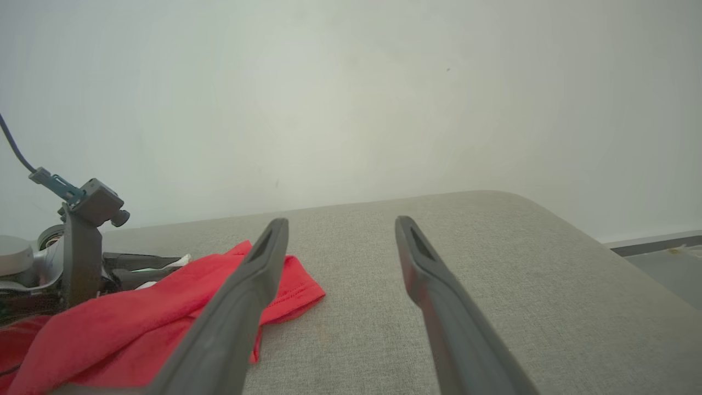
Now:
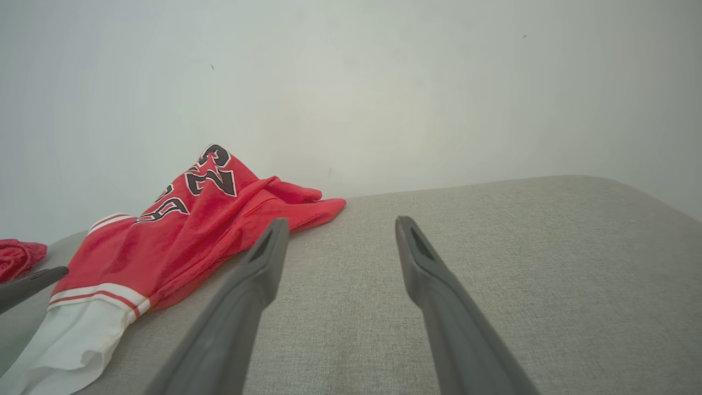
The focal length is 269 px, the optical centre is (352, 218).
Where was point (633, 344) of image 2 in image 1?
[504, 328]
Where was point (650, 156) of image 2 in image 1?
[550, 175]
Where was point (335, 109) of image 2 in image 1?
[279, 124]
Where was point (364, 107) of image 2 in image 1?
[307, 123]
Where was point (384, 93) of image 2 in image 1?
[326, 112]
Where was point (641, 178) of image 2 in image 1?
[544, 193]
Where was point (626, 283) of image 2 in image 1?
[507, 281]
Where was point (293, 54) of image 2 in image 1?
[238, 69]
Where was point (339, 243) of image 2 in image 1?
hidden
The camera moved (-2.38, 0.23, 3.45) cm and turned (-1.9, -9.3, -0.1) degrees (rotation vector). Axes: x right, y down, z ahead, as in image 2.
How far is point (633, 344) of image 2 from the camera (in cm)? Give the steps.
Match in image 1: (504, 328)
Lens distortion: too large to triangulate
Depth by eye: about 17.1 cm
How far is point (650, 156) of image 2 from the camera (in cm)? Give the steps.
Match in image 1: (550, 175)
Lens distortion: too large to triangulate
Depth by eye: about 48.8 cm
